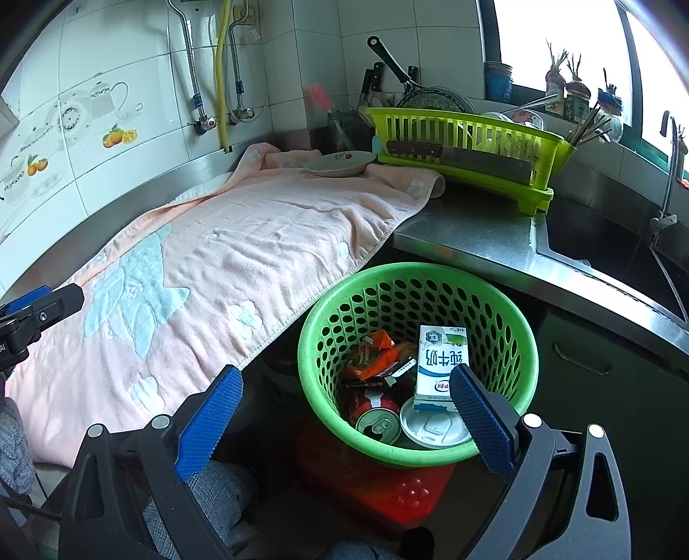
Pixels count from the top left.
| closer to camera (the steel counter seen at [474, 233] vs the green perforated trash basket seen at [508, 328]) | green perforated trash basket |
| closer to camera (the red drink can seen at [377, 420] vs the red stool seen at [388, 487]) | red drink can |
| closer to camera (the lime dish rack seen at [474, 147] vs the white cup lid seen at [433, 429]) | white cup lid |
| closer to camera (the spot at pixel [212, 149] vs the white milk carton seen at [439, 362]) | white milk carton seen at [439, 362] |
